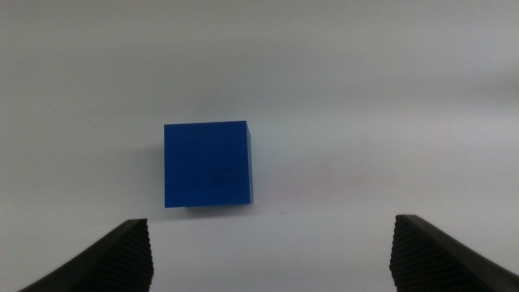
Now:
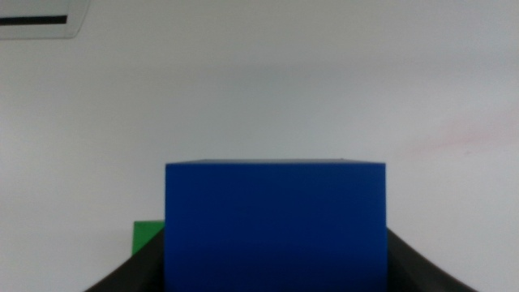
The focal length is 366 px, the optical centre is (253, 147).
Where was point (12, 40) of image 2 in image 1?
out of view
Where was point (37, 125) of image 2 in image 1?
out of view
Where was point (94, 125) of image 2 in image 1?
out of view
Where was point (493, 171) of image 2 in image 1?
[320, 227]
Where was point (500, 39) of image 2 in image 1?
[331, 67]
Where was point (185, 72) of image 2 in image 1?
out of view
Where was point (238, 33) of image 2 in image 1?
[19, 67]
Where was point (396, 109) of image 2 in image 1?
hidden
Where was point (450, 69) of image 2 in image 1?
[275, 106]
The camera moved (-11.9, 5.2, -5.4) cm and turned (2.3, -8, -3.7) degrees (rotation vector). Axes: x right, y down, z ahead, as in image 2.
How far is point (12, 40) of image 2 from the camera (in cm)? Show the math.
Match in image 1: out of view, so can't triangulate
Estimated depth ≈ 36.8 cm
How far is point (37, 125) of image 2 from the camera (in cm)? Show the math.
Match in image 1: out of view, so can't triangulate
Estimated depth ≈ 34.4 cm
